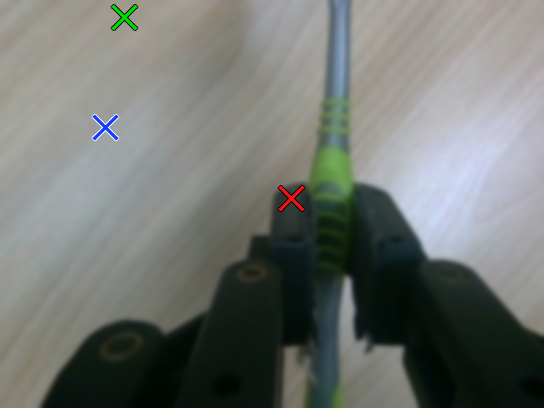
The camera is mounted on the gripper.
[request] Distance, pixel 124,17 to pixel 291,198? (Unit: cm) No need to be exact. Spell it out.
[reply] twelve centimetres
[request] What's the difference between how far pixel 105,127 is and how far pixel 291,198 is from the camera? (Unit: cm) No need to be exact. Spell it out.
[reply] six centimetres
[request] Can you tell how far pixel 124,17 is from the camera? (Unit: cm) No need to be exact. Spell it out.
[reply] sixteen centimetres
